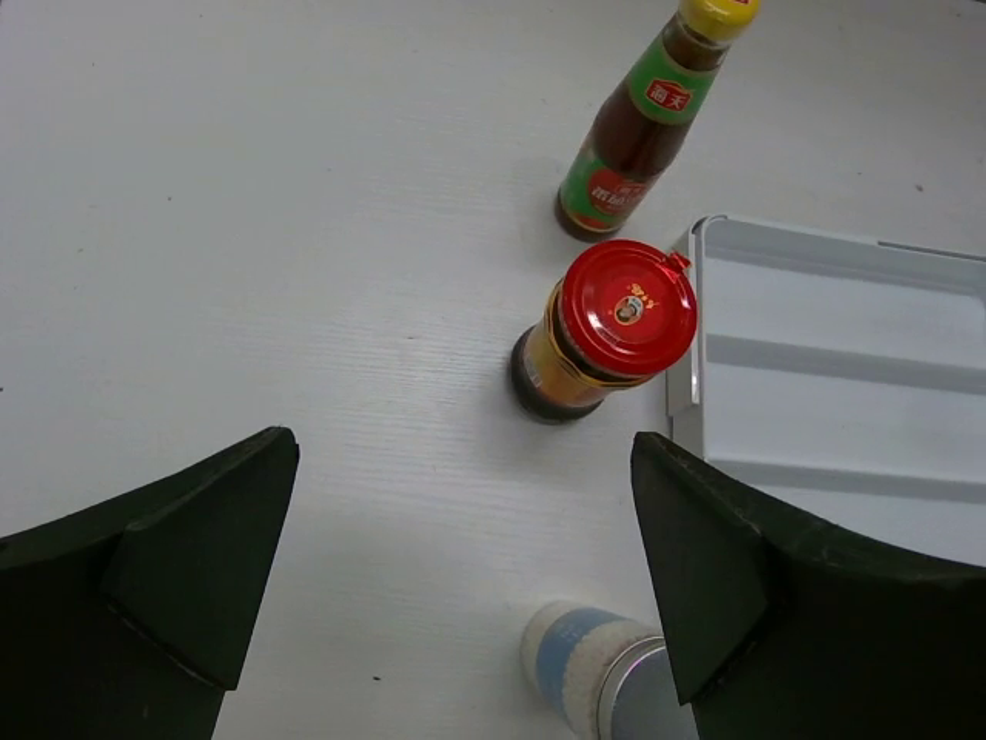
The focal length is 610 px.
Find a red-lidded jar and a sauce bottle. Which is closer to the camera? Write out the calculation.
Red-lidded jar: pixel (621, 315), depth ≈ 27.3 cm
Sauce bottle: pixel (641, 124), depth ≈ 32.2 cm
Depths: 27.3 < 32.2
Answer: red-lidded jar
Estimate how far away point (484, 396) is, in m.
0.394
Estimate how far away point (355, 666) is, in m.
0.342
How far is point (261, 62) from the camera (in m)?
0.431
